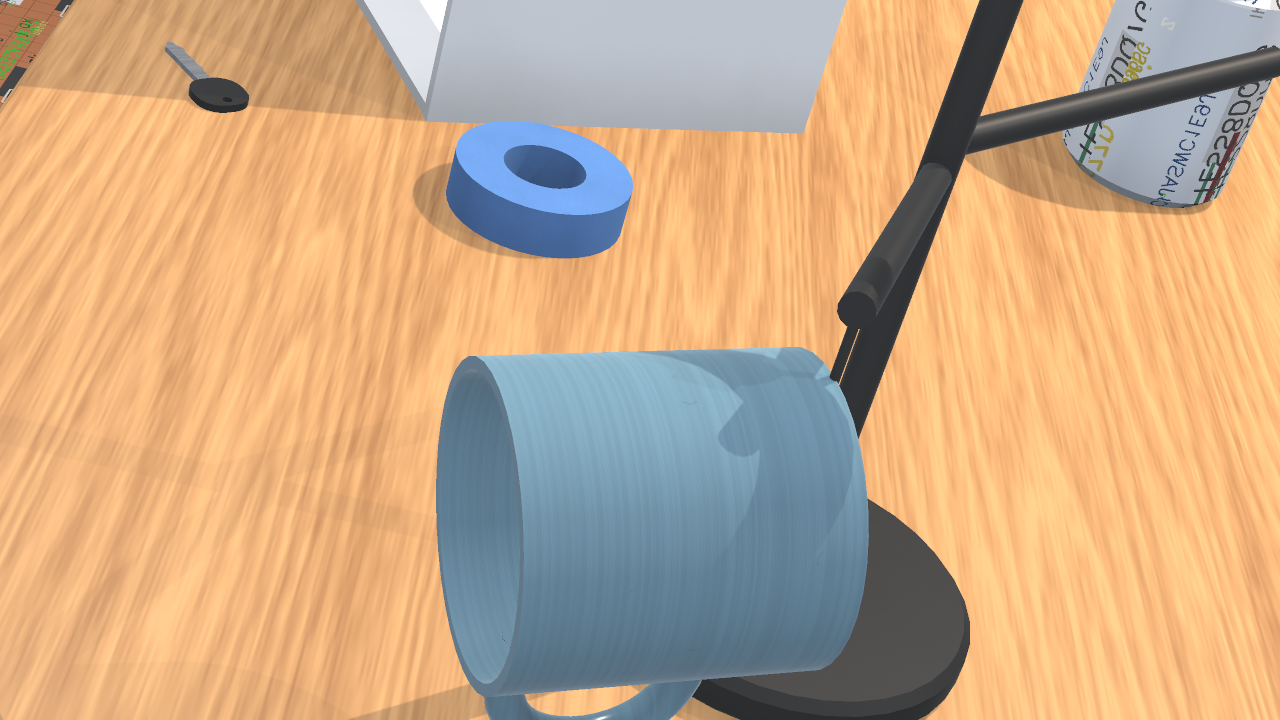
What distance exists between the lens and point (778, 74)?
0.904 m

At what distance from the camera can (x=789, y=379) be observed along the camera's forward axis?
0.474 metres

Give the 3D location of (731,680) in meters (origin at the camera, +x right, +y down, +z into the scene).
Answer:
(0.026, 0.089, 0.595)

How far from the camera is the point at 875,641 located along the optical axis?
0.623m

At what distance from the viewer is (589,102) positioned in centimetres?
87.5

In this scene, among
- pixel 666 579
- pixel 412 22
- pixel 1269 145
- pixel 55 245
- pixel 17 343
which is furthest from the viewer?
pixel 1269 145

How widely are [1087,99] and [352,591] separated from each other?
247 mm

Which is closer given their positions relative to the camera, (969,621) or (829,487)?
(829,487)

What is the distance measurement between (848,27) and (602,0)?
225mm

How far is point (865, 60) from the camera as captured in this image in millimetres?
1011

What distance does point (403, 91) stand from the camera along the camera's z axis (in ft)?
2.846

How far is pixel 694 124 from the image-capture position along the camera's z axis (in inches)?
35.54

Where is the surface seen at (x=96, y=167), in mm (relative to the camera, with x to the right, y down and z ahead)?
(-194, -69, 760)

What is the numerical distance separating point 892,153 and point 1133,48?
0.372ft

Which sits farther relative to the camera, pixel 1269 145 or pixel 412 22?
pixel 1269 145

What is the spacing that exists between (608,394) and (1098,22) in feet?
2.434

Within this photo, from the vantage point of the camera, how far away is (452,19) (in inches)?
32.58
